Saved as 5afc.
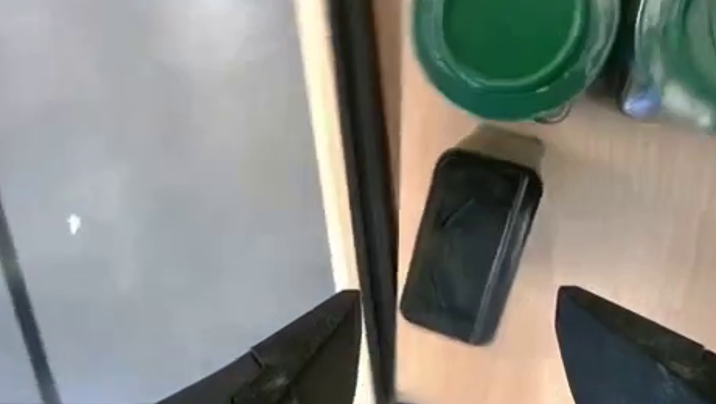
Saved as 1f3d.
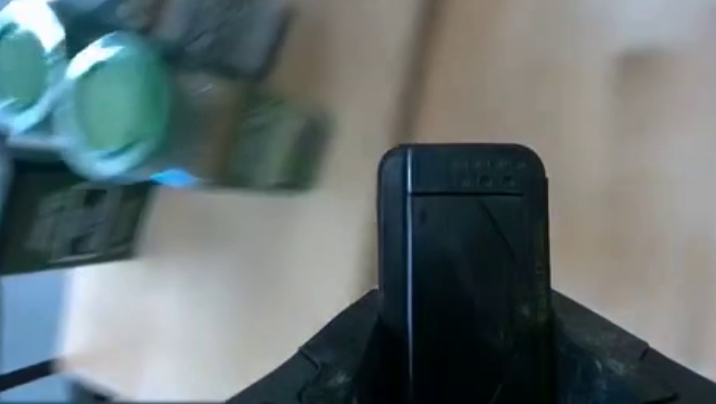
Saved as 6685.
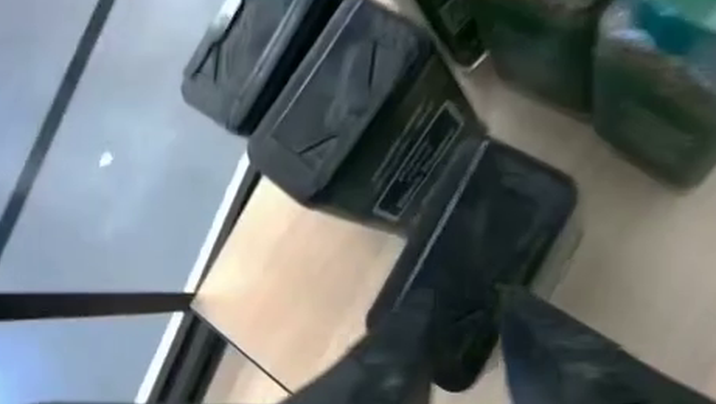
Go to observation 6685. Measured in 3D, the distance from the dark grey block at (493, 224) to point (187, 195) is 137.7 cm.
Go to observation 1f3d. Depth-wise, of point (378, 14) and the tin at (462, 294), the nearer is the tin at (462, 294).
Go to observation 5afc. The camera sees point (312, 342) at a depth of 7.8 cm.
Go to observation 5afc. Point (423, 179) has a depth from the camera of 22.5 cm.
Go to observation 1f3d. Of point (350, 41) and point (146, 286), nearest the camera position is point (350, 41).
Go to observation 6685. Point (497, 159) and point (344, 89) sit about 4.4 cm from each other.
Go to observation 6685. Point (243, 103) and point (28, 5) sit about 211.2 cm from each other.
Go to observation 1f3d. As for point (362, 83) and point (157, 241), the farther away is point (157, 241).
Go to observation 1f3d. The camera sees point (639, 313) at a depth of 23.3 cm.
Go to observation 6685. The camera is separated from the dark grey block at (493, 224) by 11.7 cm.
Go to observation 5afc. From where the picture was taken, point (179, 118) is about 32.7 cm away.
